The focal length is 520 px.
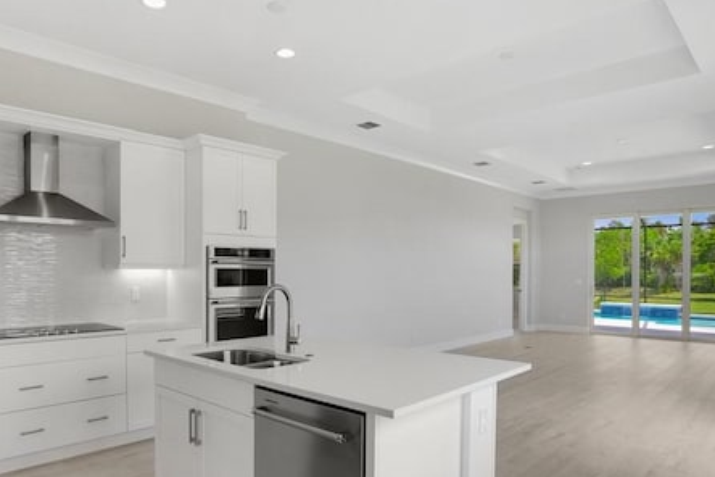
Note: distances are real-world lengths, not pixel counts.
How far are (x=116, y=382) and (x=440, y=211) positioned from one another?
5696 mm

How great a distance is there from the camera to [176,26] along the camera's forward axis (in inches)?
138

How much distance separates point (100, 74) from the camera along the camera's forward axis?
13.1ft

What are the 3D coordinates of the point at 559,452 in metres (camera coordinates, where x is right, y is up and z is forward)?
(1.40, -1.50, 3.71)

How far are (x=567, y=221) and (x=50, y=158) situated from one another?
986 cm

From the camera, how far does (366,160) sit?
22.0ft

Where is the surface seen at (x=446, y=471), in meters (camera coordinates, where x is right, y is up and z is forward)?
(0.34, -0.90, 2.00)

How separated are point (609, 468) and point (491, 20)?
3.01 meters

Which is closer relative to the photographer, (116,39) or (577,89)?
(116,39)

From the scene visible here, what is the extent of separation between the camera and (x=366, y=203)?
6671 millimetres

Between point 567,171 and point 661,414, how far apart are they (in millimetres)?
6127

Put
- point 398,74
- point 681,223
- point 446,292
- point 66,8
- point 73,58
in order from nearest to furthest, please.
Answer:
point 66,8 → point 73,58 → point 398,74 → point 446,292 → point 681,223

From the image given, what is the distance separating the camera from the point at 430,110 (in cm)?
610

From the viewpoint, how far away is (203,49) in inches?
152

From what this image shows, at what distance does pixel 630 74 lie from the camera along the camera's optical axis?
4.85 meters

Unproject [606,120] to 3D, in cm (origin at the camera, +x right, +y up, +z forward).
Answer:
(259, 123, 587)

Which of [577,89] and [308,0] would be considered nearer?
[308,0]

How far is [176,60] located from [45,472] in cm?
308

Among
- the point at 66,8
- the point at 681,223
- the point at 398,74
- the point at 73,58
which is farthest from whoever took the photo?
the point at 681,223

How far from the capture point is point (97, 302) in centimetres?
391

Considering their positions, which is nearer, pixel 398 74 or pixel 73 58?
pixel 73 58

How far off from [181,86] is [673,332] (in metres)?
9.61

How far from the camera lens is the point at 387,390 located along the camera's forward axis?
1821mm
